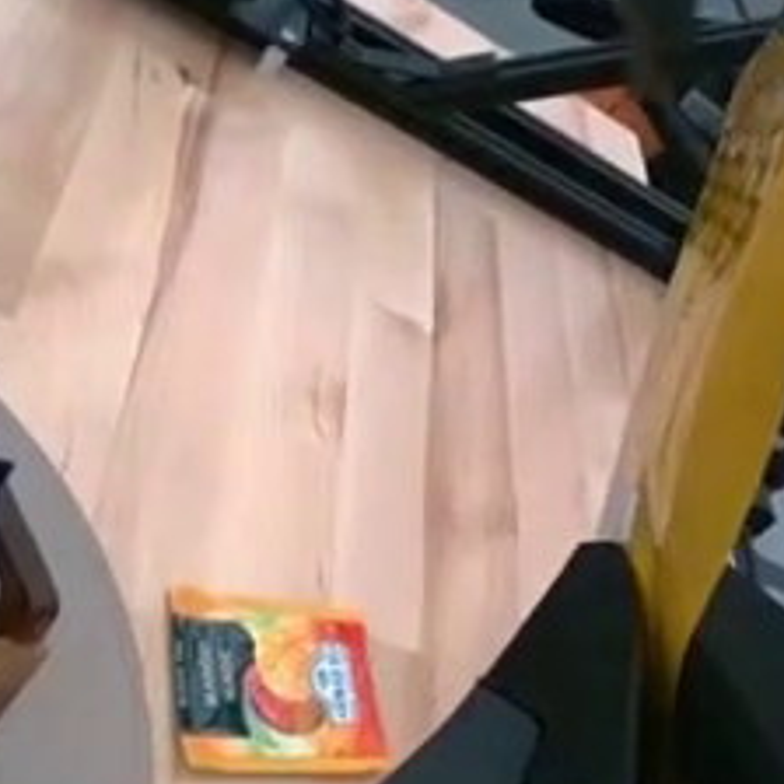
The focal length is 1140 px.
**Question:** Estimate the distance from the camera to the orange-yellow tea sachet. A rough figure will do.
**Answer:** 15in

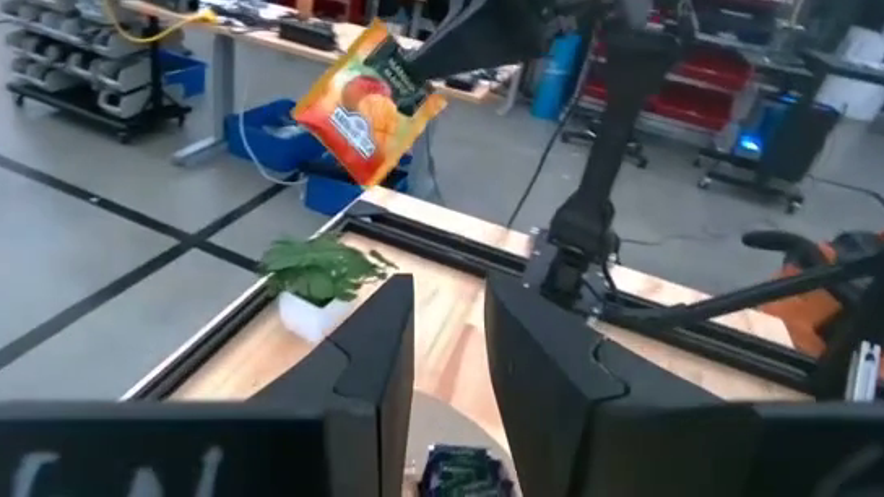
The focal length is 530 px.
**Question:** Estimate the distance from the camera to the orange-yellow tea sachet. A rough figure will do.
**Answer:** 12in

